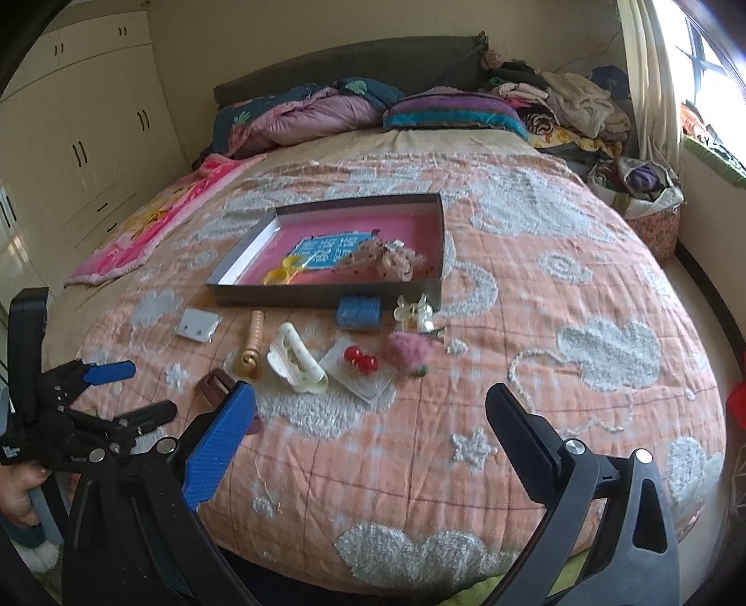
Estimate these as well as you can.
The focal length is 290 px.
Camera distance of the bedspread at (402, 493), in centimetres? 17.5 cm
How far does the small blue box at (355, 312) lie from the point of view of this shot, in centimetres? 27.8 cm
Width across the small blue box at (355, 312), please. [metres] 0.043 m
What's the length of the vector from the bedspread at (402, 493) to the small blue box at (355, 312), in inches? 6.7 in
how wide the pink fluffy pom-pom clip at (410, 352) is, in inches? 1.6 in
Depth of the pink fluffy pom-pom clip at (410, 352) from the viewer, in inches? 9.1 in
